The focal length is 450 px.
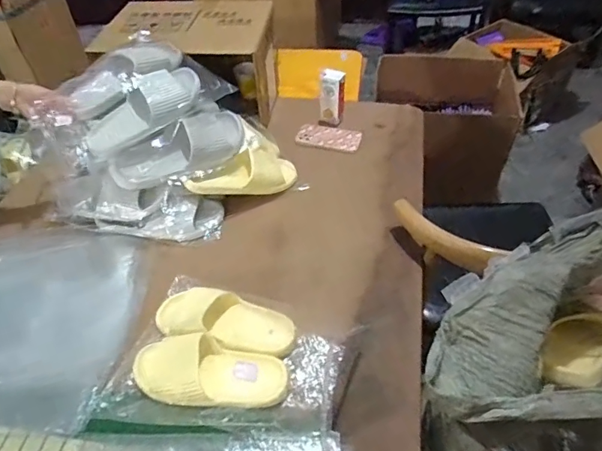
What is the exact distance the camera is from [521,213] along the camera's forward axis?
4.042 feet

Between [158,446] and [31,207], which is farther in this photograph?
[31,207]

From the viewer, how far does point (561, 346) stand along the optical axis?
75.4 cm

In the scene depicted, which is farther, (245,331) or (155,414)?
(245,331)

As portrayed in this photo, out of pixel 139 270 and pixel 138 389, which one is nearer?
pixel 138 389

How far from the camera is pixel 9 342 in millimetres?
770

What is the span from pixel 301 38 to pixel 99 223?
60.49 inches

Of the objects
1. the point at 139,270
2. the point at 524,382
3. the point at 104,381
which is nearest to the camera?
the point at 524,382

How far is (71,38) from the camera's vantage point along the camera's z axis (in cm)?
190.8

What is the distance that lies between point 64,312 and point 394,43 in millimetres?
2069

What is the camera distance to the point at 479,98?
1.534 meters

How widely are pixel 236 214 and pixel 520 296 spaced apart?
0.579 m

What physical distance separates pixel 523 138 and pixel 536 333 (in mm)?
1515

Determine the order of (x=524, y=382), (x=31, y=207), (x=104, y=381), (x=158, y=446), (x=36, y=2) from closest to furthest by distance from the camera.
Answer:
(x=524, y=382) → (x=158, y=446) → (x=104, y=381) → (x=31, y=207) → (x=36, y=2)

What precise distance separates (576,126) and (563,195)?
278mm

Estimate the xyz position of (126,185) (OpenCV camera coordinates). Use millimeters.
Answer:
(-329, -76, 848)

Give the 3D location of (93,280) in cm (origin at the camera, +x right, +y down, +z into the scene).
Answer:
(-39.6, 10.5, 86.0)

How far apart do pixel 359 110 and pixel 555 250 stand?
650 millimetres

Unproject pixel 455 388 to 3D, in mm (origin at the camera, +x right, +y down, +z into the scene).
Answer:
(177, 186, 516)

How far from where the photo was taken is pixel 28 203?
1.021 meters

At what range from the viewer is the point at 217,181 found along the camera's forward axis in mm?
918

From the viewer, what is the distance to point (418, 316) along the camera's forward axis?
78.8 centimetres

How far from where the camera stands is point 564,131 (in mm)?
1642
